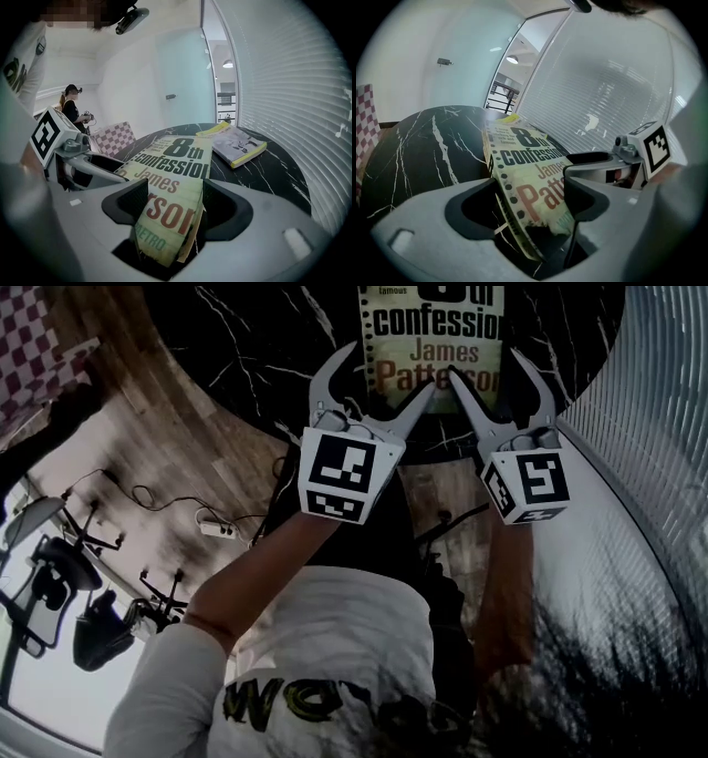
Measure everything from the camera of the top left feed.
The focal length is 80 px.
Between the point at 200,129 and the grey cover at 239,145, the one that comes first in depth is the grey cover at 239,145.
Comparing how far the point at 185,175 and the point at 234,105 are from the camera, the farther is the point at 234,105.
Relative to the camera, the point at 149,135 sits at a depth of 573 millimetres.
